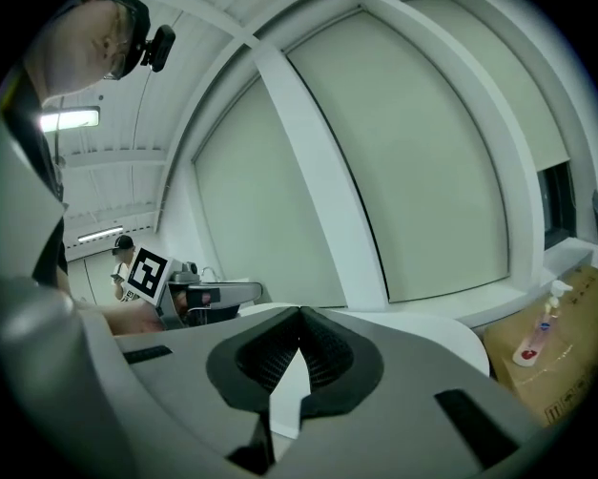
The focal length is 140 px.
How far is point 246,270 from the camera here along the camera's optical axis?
1524 mm

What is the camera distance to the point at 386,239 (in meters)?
0.76

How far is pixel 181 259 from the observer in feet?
8.13

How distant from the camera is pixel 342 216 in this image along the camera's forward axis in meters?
0.70

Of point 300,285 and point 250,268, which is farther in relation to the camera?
point 250,268

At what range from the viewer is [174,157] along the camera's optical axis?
1.61m

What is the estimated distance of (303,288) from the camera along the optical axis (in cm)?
115.4

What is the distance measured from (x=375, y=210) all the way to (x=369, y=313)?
23.68 inches

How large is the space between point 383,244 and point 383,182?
0.36m

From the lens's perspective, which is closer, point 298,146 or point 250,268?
point 298,146

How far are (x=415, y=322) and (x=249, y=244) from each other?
4.694ft

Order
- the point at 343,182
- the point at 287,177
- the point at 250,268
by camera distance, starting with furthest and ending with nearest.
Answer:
the point at 250,268 → the point at 287,177 → the point at 343,182

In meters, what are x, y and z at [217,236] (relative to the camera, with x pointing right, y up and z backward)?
(-1.037, 0.041, -1.694)

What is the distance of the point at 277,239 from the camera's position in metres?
1.17

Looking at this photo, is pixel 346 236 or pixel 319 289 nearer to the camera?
pixel 346 236

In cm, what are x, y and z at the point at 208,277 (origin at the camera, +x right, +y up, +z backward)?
(-128.0, -53.7, -180.3)

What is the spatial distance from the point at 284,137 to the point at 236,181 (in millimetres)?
656

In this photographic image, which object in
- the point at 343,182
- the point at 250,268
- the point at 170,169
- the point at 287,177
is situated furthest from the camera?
the point at 170,169

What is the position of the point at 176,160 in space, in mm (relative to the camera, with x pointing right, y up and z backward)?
(-1924, 1238, -1676)

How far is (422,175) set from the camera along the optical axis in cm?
57.9

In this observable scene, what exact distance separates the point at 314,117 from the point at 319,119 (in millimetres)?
33

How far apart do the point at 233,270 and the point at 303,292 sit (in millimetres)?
1012

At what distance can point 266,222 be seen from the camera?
1193 millimetres
